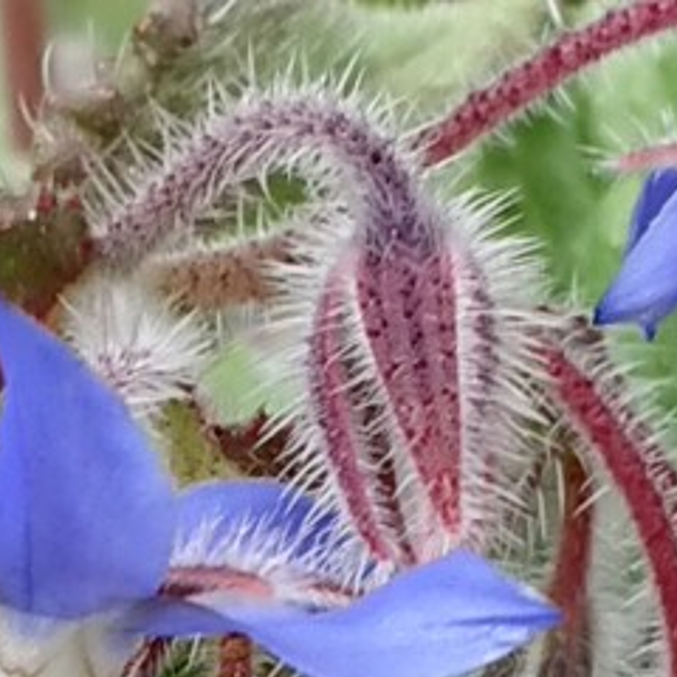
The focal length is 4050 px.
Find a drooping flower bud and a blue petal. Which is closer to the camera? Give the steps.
Drooping flower bud: at (418, 376), depth ≈ 16.8 cm
Blue petal: at (385, 630), depth ≈ 14.7 cm
Depths: 14.7 < 16.8
Answer: blue petal
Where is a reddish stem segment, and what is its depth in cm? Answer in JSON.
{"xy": [644, 514], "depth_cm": 17.0}
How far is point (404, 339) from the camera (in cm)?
16.8
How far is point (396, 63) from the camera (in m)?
0.22
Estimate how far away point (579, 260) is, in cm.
21.4
